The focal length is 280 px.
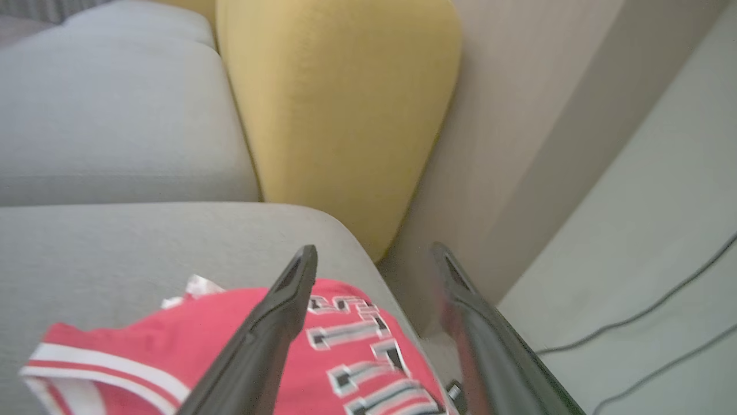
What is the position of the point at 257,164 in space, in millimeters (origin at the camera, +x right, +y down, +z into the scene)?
(-224, -133, 567)

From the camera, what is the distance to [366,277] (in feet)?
1.125

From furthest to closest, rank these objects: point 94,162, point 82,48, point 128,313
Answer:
point 82,48
point 94,162
point 128,313

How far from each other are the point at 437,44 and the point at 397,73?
7.3 cm

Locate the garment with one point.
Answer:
(173, 331)

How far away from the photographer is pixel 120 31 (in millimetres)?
1031

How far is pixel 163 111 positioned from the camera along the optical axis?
569mm

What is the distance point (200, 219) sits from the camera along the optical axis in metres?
0.345

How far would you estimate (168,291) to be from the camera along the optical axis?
0.245 metres

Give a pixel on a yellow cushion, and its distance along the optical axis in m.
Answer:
(339, 104), 0.418 m

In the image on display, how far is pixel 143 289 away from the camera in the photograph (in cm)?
23.9

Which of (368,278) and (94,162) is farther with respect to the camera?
(94,162)

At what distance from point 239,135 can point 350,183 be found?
293 millimetres

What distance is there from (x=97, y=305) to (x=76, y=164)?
0.314 m

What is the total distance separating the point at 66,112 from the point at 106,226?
35.9 centimetres

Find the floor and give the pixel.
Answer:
[662,230]

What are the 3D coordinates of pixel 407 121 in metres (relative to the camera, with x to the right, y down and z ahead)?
(0.064, -0.181, 0.471)

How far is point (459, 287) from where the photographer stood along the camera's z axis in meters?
0.084

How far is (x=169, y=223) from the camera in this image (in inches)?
12.70

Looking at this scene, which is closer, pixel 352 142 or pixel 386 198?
pixel 352 142
